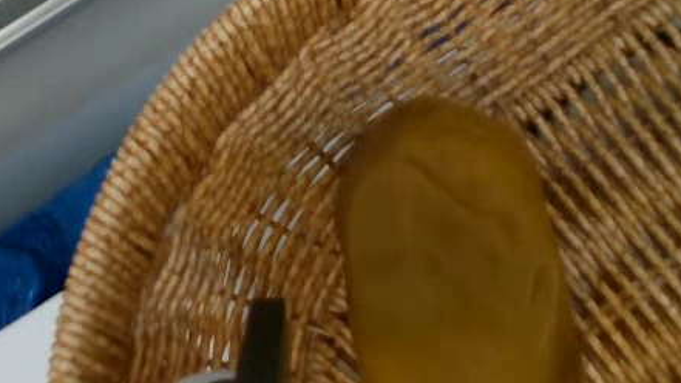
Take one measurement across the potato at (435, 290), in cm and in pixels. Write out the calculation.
Physical span ≈ 5.0 cm
Endpoints: (348, 305), (565, 269)
Apparent span = √((565 - 348)² + (305 - 269)²) = 220 px
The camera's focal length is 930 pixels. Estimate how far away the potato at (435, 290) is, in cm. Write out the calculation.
Distance from the camera = focal length · physical span / apparent span = 930 · 5.0 / 220 = 21.1 cm
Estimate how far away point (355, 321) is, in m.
0.218
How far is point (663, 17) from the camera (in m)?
0.257
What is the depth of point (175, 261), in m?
0.228
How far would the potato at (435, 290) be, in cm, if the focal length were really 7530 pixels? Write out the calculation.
Distance from the camera = focal length · physical span / apparent span = 7530 · 5.0 / 220 = 171.1 cm
